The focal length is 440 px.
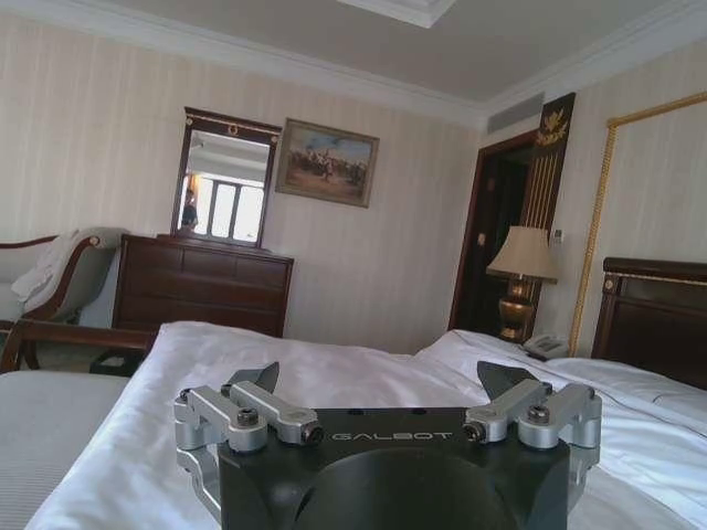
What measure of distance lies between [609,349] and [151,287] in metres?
2.81

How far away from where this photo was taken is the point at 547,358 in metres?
2.31

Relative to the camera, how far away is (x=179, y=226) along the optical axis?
11.048 feet

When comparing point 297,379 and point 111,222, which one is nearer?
point 297,379

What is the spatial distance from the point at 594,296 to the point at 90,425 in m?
2.45

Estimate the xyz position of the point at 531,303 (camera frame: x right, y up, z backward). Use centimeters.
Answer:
(112.8, -20.9, -280.1)

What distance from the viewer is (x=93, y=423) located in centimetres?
114.5

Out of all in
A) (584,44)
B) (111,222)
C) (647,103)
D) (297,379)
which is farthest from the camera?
(111,222)

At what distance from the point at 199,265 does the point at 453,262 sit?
7.307ft

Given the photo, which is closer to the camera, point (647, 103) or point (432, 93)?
point (647, 103)

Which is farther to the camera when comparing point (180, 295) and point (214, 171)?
point (214, 171)

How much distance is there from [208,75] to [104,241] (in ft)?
5.14

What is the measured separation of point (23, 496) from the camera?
0.83 metres

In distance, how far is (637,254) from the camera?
2.24m

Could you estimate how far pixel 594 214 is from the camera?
252.6 cm

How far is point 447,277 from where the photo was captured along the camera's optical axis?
4036 millimetres

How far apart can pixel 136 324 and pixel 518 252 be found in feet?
8.32

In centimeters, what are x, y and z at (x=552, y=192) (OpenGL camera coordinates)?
(131.0, 51.9, -290.1)

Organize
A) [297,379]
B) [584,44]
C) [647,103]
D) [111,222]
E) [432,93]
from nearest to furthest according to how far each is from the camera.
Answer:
[297,379], [647,103], [584,44], [111,222], [432,93]

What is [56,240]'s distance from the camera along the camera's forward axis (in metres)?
2.93

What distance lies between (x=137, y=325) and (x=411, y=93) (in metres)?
2.87

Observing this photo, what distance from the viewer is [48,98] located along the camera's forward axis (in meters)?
3.12

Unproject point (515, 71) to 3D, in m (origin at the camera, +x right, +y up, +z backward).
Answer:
(1.163, 1.459, -3.179)
